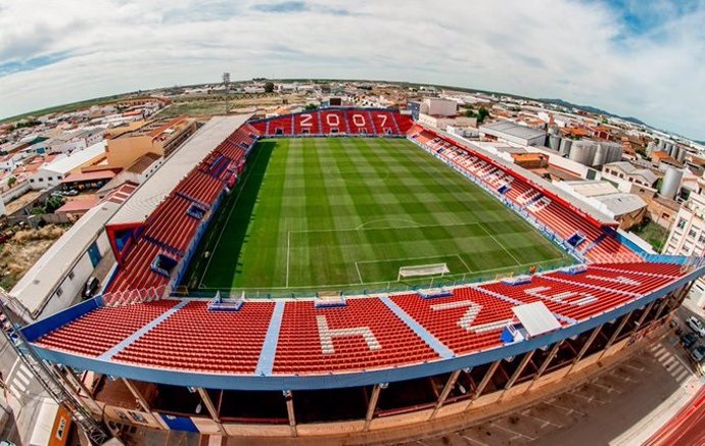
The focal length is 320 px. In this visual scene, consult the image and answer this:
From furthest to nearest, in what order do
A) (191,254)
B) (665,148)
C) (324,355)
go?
1. (665,148)
2. (191,254)
3. (324,355)

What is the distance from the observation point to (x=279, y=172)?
139ft

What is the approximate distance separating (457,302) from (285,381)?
36.5 ft

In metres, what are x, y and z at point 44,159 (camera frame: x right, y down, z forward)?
(-53.96, -11.10, 56.25)

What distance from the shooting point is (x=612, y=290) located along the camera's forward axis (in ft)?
59.3

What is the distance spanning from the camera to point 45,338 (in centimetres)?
1277

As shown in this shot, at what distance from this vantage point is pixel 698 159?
6875 cm

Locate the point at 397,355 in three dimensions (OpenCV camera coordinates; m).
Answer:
(1.78, 5.21, 12.60)

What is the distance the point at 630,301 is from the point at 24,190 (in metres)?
64.9

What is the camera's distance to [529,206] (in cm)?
3366

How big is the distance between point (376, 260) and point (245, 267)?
970cm

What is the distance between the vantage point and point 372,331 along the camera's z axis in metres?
14.6

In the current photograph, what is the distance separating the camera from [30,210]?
37094 mm

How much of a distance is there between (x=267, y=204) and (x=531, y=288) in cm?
2474

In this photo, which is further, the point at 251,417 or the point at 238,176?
the point at 238,176

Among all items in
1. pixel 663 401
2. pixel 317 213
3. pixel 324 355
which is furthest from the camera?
pixel 317 213

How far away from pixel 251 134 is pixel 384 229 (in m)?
37.9

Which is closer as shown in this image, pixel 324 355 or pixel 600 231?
pixel 324 355

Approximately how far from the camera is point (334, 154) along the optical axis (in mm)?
50656

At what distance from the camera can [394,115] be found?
225ft

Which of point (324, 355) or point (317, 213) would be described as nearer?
point (324, 355)

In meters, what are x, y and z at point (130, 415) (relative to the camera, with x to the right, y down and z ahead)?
(-9.30, 8.08, 13.44)

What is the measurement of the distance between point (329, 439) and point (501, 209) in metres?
29.0
